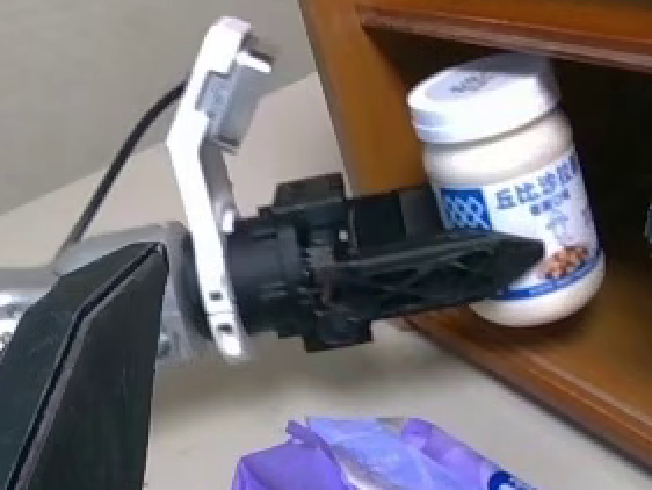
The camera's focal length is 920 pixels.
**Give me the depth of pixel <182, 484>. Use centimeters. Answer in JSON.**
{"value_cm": 37.5}

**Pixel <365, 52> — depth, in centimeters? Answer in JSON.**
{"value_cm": 40.4}

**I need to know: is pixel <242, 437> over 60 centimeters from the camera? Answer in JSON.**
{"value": false}

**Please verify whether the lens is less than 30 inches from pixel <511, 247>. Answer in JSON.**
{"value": true}

